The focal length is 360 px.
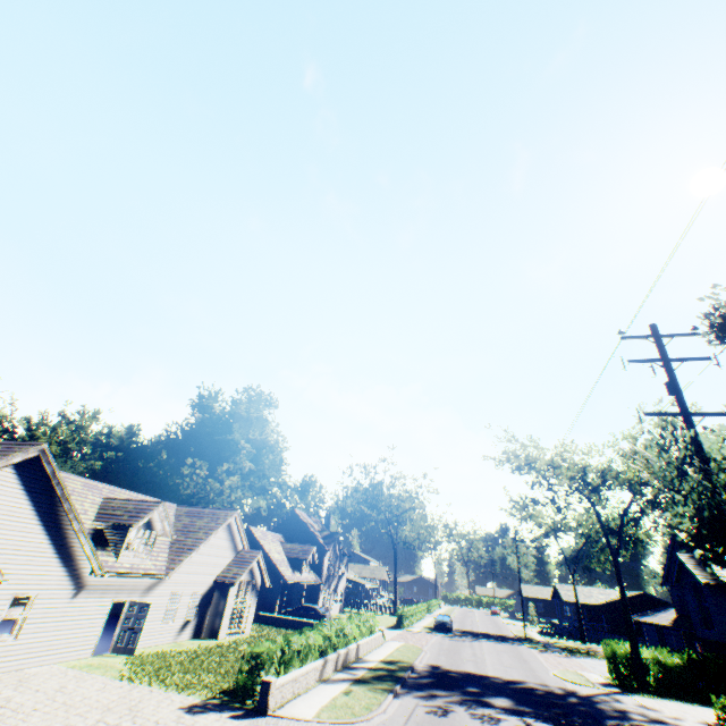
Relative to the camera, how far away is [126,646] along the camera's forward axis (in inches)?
705

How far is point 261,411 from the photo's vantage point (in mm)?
78188

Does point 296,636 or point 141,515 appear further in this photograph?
point 141,515

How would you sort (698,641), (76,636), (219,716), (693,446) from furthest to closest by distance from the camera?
(698,641), (76,636), (219,716), (693,446)

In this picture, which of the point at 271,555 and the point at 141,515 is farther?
the point at 271,555

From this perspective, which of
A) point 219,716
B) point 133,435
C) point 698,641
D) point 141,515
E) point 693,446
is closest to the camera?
point 693,446

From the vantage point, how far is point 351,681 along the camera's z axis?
17.5 m

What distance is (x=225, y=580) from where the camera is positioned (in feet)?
81.6

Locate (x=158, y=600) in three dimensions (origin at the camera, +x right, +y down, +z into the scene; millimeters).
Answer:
(-11581, 13442, 20531)

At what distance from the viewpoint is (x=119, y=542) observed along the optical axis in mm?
18984

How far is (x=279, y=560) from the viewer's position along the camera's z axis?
3697 centimetres

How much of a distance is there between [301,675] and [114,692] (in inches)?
269

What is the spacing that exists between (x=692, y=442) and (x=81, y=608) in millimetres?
24099

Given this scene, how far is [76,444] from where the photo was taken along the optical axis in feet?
209

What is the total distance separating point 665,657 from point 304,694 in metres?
24.8

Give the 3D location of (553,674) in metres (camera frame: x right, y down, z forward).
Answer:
(13.10, 21.47, 25.03)

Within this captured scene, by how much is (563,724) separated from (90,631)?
835 inches

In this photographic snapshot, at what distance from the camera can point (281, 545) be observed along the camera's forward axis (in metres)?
41.4

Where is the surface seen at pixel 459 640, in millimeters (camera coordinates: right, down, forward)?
(9602, 27458, 35938)

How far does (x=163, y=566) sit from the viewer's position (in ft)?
69.5

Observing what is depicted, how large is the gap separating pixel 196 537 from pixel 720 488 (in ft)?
86.5

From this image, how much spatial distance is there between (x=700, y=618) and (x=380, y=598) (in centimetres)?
5497
